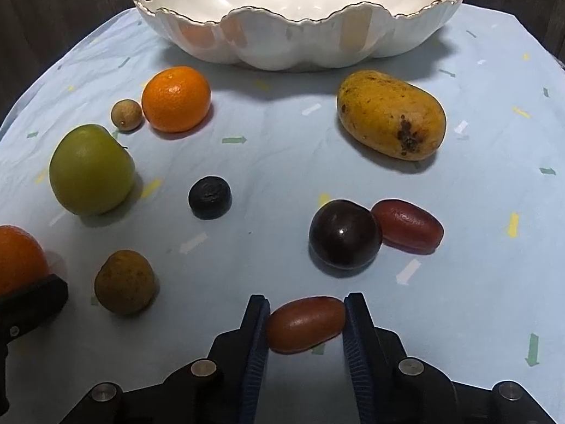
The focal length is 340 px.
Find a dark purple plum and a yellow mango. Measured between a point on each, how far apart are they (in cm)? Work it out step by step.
Dark purple plum: at (345, 234), depth ≈ 12.5 cm
Yellow mango: at (391, 112), depth ≈ 15.2 cm
Offset in the image plane ≈ 6.2 cm
Depth offset = 15.2 − 12.5 = 2.7 cm
Straight-line distance = √(offset in the image plane² + depth offset²) = √(6.2² + 2.7²) = 6.8 cm
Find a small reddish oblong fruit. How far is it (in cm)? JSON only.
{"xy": [306, 324], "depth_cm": 10.9}
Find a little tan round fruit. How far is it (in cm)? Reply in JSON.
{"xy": [127, 114], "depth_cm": 19.1}
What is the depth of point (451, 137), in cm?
18.4
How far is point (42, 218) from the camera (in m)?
0.158
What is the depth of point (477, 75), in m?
0.230
